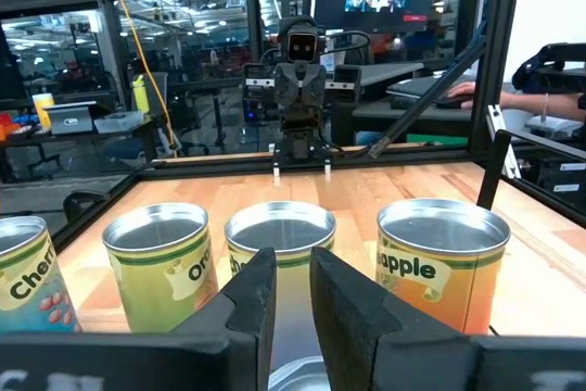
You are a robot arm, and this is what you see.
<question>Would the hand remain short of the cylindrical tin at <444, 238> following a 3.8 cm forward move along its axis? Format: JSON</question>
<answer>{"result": true}</answer>
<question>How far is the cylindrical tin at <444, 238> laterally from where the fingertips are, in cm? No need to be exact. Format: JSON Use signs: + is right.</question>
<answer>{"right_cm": 10}</answer>
